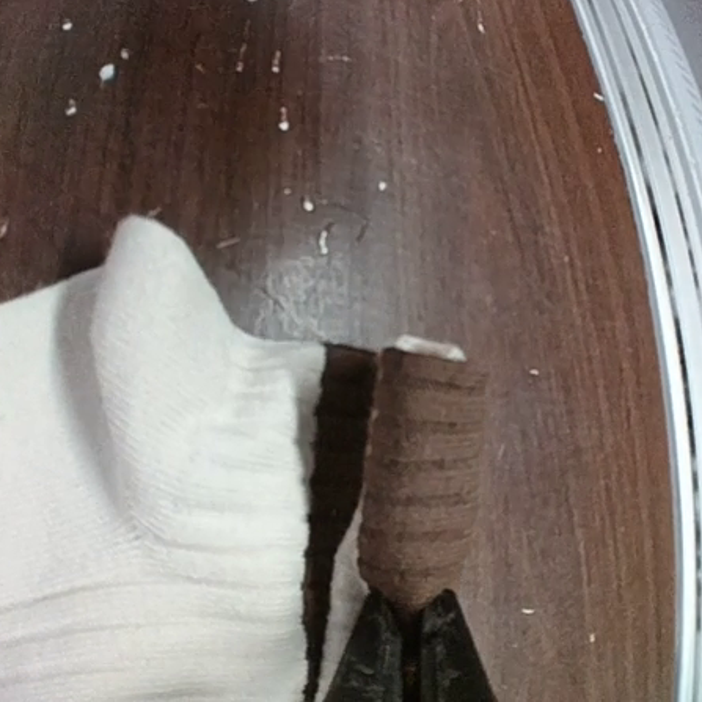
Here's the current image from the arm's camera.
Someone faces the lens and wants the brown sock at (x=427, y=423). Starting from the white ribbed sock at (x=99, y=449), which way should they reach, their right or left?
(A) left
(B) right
(A)
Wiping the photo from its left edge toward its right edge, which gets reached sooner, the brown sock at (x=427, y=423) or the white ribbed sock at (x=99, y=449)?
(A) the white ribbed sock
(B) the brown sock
(A)
